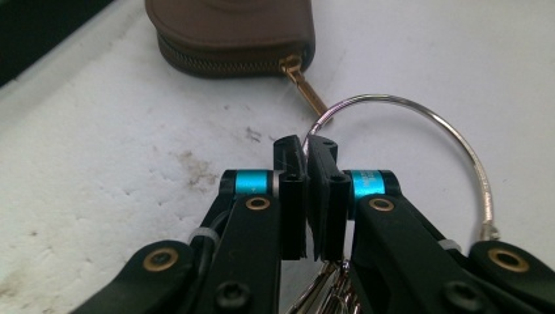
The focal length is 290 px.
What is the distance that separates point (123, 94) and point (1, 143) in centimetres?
5.5

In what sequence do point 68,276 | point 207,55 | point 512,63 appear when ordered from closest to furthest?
point 68,276, point 207,55, point 512,63

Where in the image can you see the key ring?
(419, 117)

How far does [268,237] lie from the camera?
0.203 feet

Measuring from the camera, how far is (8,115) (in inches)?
5.29

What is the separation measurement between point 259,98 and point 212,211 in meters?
0.080

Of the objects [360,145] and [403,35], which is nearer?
[360,145]

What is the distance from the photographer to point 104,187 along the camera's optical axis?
12.0 centimetres

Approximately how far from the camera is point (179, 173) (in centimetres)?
12.5

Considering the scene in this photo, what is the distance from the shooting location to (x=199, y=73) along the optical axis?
147 mm

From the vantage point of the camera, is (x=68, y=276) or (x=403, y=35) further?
(x=403, y=35)

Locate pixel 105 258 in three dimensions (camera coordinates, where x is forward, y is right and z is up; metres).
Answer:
(0.107, -0.066, -0.039)

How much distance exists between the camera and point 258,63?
137 millimetres

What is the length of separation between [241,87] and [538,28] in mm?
196

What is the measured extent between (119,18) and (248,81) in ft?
0.300

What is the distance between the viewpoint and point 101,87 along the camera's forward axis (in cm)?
14.5

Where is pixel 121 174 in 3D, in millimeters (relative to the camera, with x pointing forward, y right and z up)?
(123, -68, -8)

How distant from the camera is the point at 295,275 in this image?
0.340 ft
